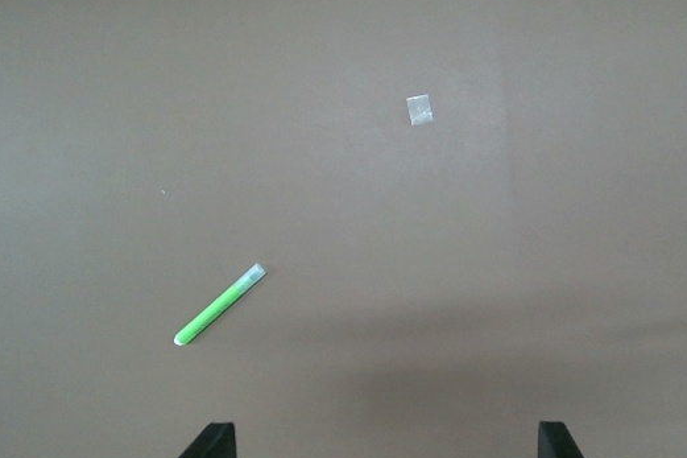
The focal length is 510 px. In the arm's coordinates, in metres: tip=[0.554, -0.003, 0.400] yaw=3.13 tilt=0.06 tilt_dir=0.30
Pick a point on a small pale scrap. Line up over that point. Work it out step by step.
Small pale scrap: at (419, 111)
Spot straight below the gripper: (431, 256)
Offset right in the image ≈ -0.010 m
Offset up in the image ≈ 0.159 m
Image right, in the arm's axes = (cos(yaw), sin(yaw)) = (cos(3.13), sin(3.13)) = (-1.000, 0.012)
Image up, in the arm's axes = (-sin(yaw), cos(yaw)) = (-0.012, -1.000)
Move = offset right · image right + offset up · image up = -0.010 · (-1.000, 0.012) + 0.159 · (-0.012, -1.000) = (0.008, -0.159) m
New position = tip + move = (0.554, -0.003) + (0.008, -0.159) = (0.562, -0.162) m
Length of the move = √(0.008² + (-0.159)²) = 0.159 m
Lined up before the move (within 0.02 m)? 0.159 ≥ 0.02, so no
